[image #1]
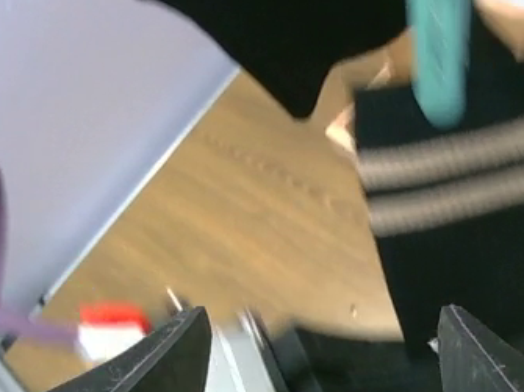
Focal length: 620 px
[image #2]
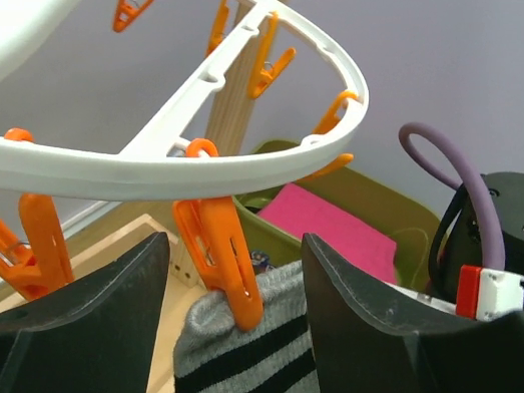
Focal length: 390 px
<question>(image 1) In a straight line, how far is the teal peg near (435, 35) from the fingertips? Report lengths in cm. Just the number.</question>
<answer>10.0</answer>
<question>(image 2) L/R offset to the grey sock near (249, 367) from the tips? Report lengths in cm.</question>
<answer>0.5 to the right</answer>
